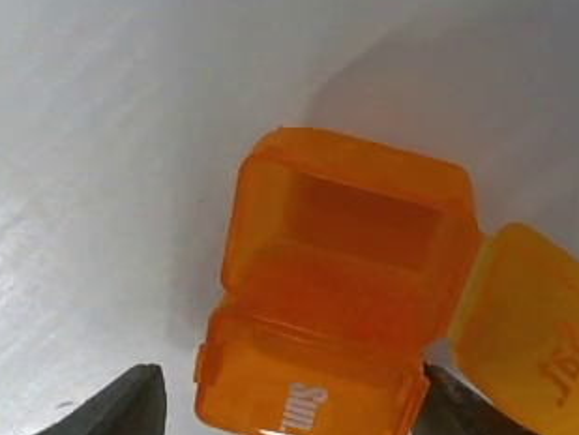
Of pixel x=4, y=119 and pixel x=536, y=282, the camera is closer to pixel x=536, y=282.
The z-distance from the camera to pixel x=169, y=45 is 13.2 centimeters.
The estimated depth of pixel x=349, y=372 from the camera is 12.2 centimeters.
